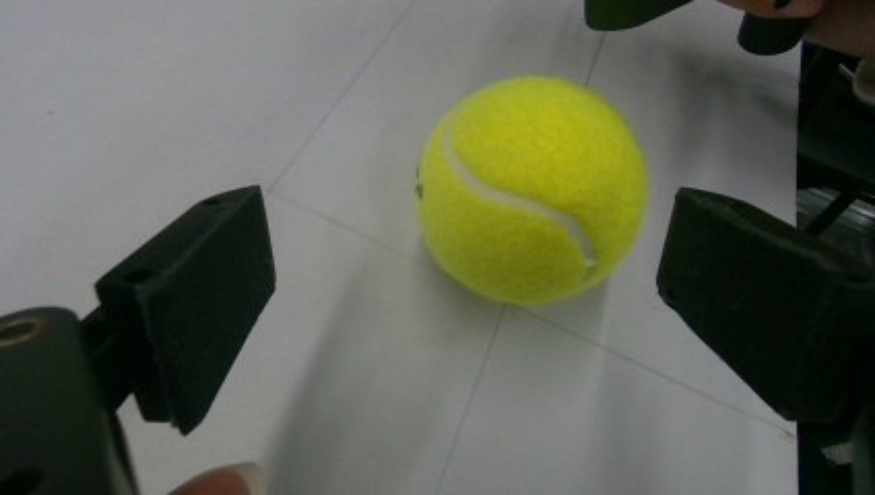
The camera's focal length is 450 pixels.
the ball at (x=531, y=190) measured width (meters):
0.06
depth to the ball at (x=531, y=190) (meters):
0.11
